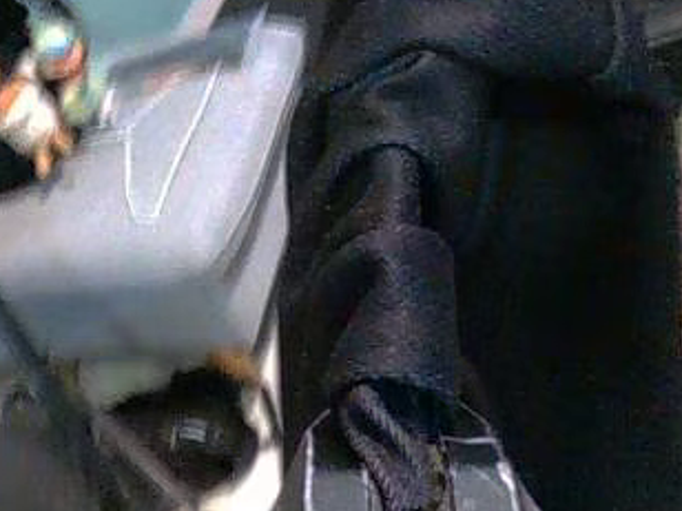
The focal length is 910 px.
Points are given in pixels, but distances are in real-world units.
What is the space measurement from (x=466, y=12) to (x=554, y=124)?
24 mm

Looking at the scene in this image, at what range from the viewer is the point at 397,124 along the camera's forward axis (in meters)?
0.129

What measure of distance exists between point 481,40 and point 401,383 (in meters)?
0.074

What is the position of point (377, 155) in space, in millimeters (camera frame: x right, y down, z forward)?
(5, -13, 124)

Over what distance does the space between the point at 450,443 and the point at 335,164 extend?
5.4cm

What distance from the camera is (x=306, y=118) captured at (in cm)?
14.4

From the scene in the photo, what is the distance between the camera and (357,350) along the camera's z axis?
0.093 m

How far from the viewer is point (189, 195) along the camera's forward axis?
114.0cm

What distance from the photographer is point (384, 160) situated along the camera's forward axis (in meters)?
0.123

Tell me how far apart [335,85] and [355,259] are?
4.4cm

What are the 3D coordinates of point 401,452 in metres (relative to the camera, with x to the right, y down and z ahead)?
(0.006, 0.019, 0.085)

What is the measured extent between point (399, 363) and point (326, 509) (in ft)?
0.059

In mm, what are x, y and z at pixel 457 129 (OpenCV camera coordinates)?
(17, -19, 135)

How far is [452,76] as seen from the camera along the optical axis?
0.460 ft

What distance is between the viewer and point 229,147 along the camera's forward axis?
117.3 cm

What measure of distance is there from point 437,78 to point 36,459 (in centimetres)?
79.6

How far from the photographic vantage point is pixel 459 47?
143 mm

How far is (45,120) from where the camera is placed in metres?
1.210
